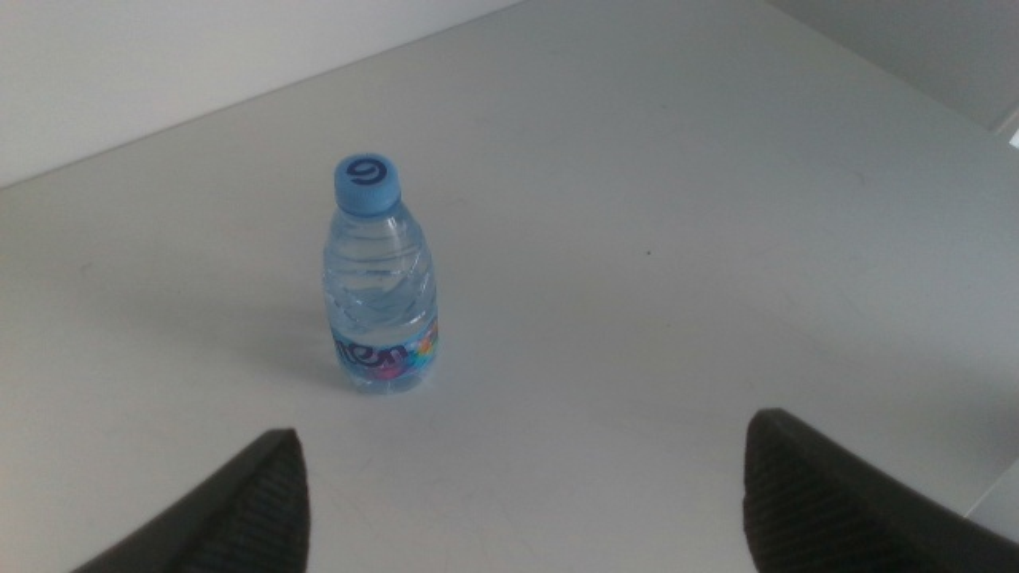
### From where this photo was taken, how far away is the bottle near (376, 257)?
38.8 centimeters

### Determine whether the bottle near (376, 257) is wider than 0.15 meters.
no

